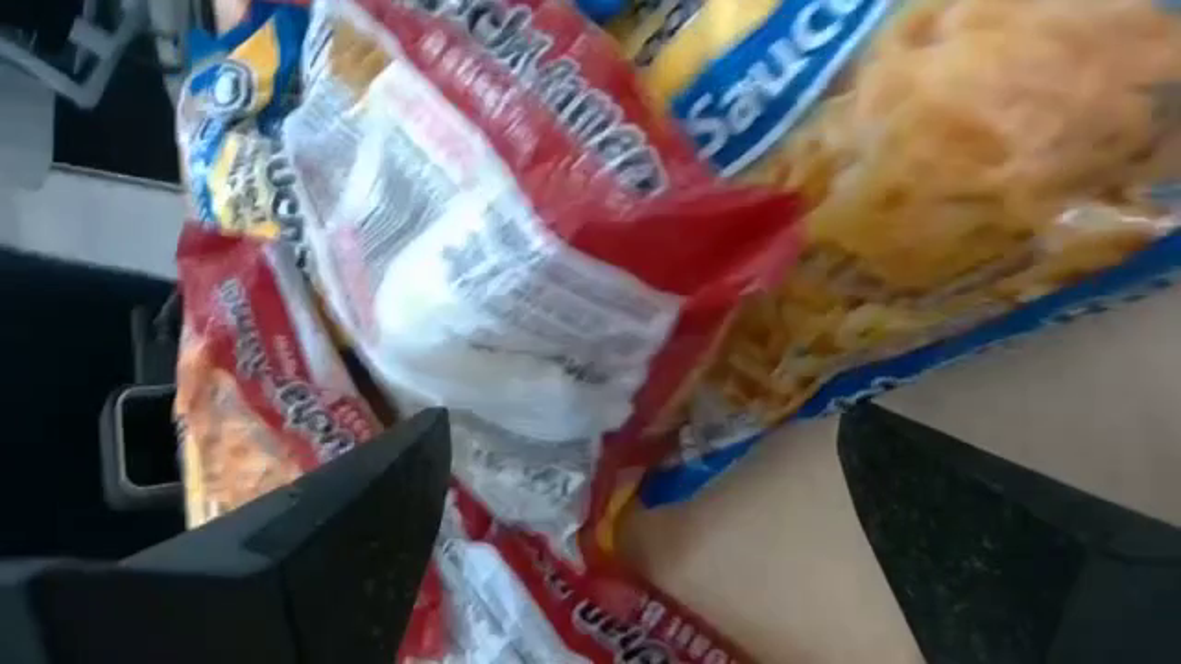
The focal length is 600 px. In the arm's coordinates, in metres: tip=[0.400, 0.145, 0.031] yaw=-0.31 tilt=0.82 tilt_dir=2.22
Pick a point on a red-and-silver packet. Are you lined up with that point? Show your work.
Red-and-silver packet: pixel (499, 277)
Where the gripper would land, going straight down: (656, 431)
Error right in the image: about -0.004 m
Error up in the image: about 0.025 m
Image right, in the arm's axes = (cos(yaw), sin(yaw)) = (cos(-0.31), sin(-0.31)) = (0.952, -0.305)
Image up, in the arm's axes = (-sin(yaw), cos(yaw)) = (0.305, 0.952)
Move = error right * image right + error up * image up = -0.004 * (0.952, -0.305) + 0.025 * (0.305, 0.952) = (0.004, 0.025) m
Target = tip + move = (0.400, 0.145) + (0.004, 0.025) = (0.404, 0.170) m
Length of the move = sqrt(0.004^2 + 0.025^2) = 0.025 m
Lined up (within 0.02 m)? 0.025 >= 0.02, so no
